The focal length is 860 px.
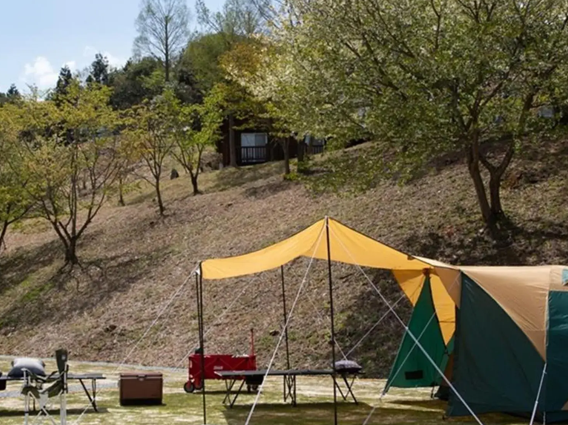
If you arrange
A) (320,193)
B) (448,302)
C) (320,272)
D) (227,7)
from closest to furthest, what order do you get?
(448,302)
(320,272)
(320,193)
(227,7)

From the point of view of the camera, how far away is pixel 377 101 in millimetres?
16879

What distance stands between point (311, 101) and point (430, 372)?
751 cm

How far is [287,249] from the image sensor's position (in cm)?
1064

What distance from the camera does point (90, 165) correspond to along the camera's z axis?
27435 mm

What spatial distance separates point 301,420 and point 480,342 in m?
2.37

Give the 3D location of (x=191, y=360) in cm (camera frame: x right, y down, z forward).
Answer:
(-144, 231, 1323)

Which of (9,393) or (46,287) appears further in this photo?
(46,287)

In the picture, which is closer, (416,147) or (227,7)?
(416,147)

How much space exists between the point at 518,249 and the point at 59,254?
16812 mm

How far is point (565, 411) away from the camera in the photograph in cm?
998

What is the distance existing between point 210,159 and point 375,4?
2746 cm

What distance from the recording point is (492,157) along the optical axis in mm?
23739

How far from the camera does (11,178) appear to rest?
27.2 meters

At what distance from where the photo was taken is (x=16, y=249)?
32425 millimetres

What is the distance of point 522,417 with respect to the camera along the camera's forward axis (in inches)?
407

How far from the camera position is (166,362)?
1794 cm

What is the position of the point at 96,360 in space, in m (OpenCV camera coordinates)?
(-4.31, 3.42, 19.43)

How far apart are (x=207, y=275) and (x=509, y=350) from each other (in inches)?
157

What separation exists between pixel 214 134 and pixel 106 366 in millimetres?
17147

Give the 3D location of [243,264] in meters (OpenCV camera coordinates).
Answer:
(-0.53, 0.68, 11.09)

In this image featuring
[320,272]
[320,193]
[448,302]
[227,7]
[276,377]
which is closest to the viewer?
[448,302]

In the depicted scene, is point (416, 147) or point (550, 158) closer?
point (416, 147)
